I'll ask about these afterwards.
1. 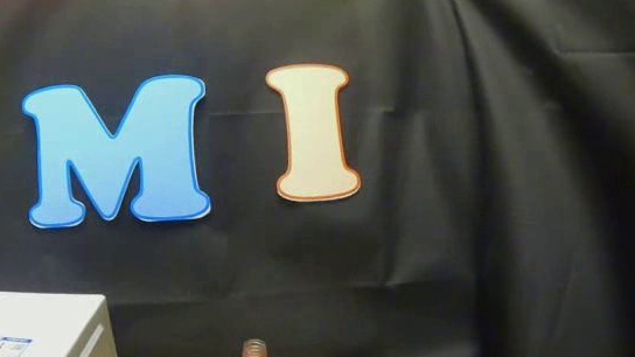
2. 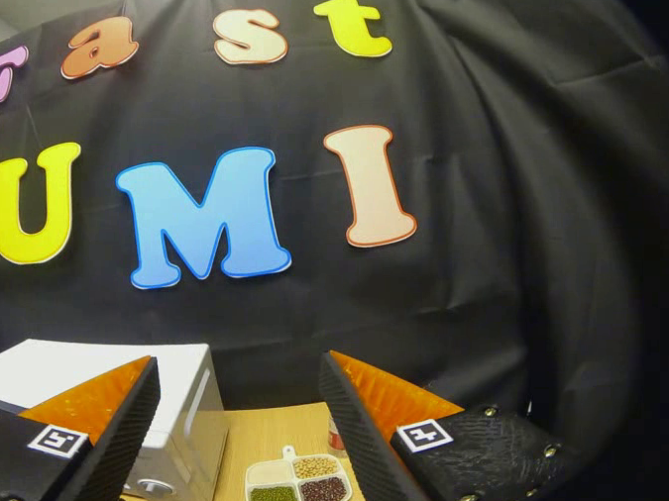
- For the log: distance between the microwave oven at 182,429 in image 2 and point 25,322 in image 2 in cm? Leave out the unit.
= 59
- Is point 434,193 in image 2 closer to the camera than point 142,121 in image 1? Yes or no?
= No
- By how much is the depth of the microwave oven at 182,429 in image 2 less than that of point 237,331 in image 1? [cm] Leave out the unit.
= 35
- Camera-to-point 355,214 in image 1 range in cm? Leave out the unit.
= 70
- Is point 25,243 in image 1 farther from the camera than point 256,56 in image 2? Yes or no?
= No
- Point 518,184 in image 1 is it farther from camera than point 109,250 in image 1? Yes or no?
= Yes
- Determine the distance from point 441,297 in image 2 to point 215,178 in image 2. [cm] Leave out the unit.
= 58
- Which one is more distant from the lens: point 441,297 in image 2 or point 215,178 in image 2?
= point 441,297 in image 2
